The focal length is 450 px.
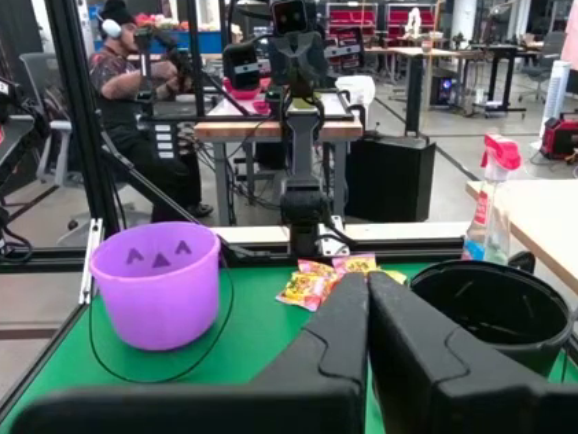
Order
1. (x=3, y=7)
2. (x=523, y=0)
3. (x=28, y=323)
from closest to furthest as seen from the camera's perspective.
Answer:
(x=28, y=323)
(x=3, y=7)
(x=523, y=0)

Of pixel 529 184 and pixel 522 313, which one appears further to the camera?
pixel 529 184

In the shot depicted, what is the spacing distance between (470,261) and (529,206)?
56.2 centimetres

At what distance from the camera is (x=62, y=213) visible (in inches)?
131.42

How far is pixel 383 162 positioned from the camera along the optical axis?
9.708ft

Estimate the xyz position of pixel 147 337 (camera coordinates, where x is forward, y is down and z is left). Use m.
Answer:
(0.602, 0.159, 0.186)

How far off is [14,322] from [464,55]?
15.288 ft

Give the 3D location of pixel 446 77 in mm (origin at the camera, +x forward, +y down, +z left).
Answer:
(5334, -1704, -1934)

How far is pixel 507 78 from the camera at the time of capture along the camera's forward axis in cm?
505.8

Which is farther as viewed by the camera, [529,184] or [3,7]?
[3,7]

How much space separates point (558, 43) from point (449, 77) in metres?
1.200

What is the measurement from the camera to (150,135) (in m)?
2.362

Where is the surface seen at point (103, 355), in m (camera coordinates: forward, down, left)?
(0.632, 0.191, 0.255)

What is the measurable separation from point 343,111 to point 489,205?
1.852m

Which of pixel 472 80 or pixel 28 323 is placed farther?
pixel 472 80

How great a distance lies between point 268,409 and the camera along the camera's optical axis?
0.114 feet

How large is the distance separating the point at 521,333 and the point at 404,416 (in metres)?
0.558

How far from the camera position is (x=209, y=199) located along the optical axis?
3.082 metres

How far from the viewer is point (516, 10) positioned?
4881 mm

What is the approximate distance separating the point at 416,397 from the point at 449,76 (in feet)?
19.179

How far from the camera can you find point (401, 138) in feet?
10.050

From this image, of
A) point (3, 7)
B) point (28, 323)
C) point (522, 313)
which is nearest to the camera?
point (522, 313)

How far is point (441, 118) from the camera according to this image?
520.9 centimetres
